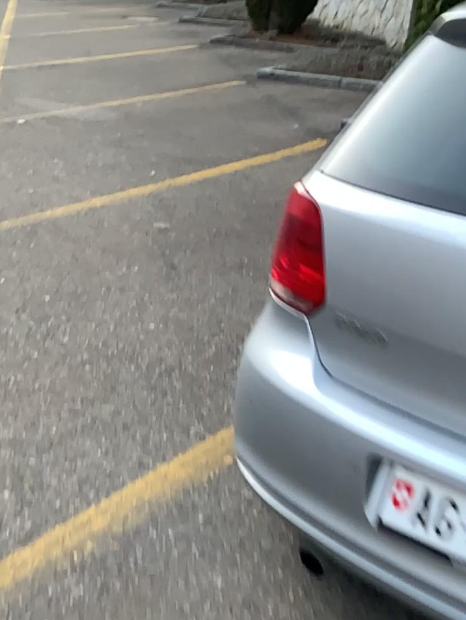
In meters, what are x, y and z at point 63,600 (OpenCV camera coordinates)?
(-0.39, 0.68, 2.40)

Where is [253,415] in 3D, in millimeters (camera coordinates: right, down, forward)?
(43, 221, 2182)

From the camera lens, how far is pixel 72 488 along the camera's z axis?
2864 mm

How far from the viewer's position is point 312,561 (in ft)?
8.54

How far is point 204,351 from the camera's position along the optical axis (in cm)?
379

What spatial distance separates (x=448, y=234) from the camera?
1842 millimetres

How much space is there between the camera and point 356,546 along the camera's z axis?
7.06 feet

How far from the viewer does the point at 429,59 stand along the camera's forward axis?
2138mm

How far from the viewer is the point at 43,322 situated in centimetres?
399

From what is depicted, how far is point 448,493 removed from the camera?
1.84m

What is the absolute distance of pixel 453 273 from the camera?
1832 millimetres
